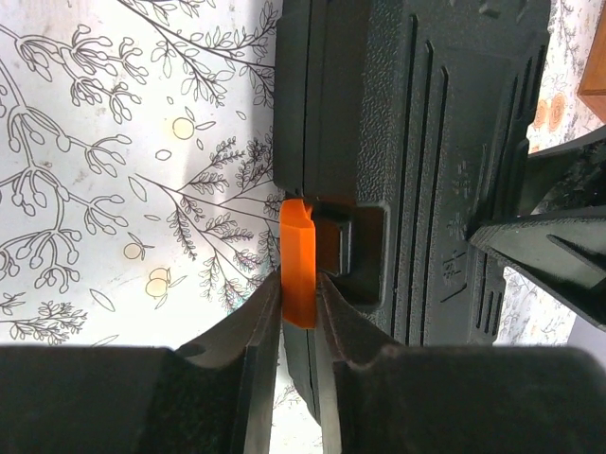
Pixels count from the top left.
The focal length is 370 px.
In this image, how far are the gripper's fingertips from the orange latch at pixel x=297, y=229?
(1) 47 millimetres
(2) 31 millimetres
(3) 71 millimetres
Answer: (2)
